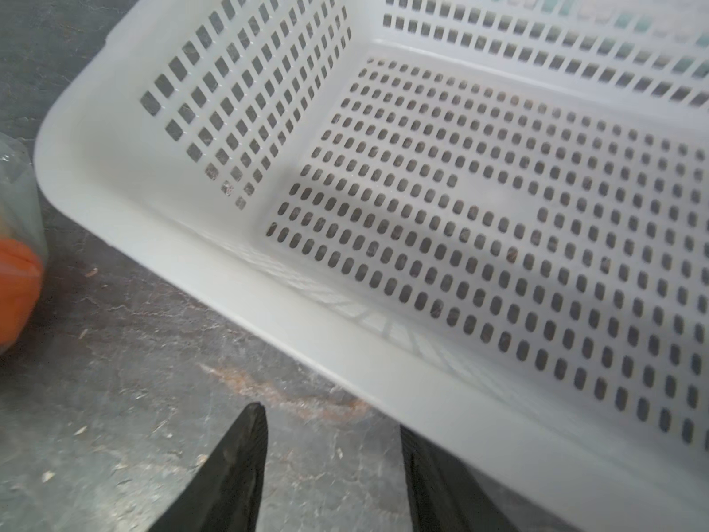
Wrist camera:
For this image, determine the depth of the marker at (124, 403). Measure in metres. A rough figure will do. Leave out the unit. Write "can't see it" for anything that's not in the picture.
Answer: can't see it
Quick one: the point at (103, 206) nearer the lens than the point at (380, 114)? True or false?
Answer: true
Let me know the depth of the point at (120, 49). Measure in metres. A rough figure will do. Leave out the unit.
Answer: 0.11
